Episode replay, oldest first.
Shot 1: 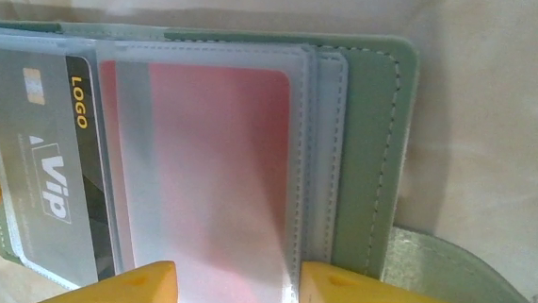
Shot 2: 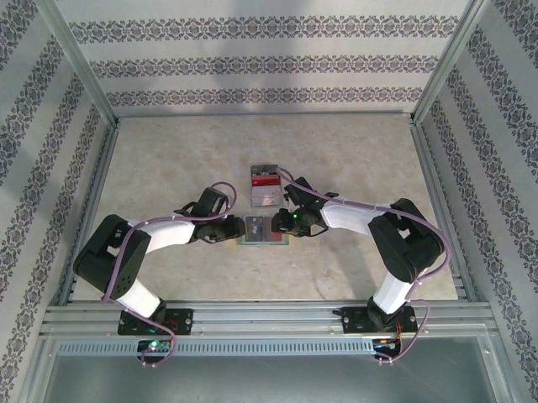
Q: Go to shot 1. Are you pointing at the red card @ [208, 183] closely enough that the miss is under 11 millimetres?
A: no
